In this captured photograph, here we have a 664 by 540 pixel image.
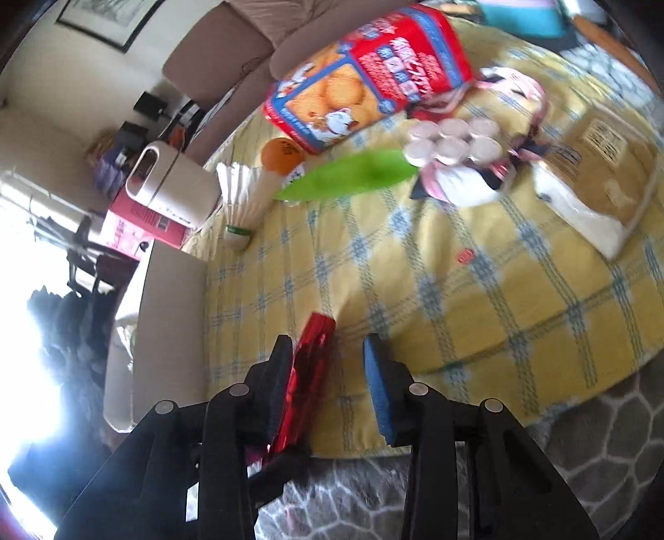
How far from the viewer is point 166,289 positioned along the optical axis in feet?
0.707

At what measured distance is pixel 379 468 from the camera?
0.313 feet

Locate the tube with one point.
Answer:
[309, 366]

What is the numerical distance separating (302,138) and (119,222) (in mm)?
348

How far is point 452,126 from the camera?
126mm

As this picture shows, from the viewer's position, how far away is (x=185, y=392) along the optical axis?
0.610 ft

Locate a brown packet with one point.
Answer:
(601, 166)

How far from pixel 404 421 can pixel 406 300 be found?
2.58 inches

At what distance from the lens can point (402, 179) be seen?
14.7 centimetres

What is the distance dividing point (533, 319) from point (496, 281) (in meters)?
0.024

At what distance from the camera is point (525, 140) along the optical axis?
0.305 feet

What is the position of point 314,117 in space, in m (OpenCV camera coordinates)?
(-0.009, -0.124, 0.173)

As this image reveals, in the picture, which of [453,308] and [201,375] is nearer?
[453,308]

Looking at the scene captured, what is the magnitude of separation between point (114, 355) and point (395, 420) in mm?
515

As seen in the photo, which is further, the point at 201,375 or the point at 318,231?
the point at 201,375

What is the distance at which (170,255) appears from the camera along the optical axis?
236mm

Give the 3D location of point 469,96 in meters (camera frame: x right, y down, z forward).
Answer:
(0.105, -0.130, 0.130)

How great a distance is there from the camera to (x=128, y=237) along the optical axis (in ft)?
1.138

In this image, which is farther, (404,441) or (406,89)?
(406,89)
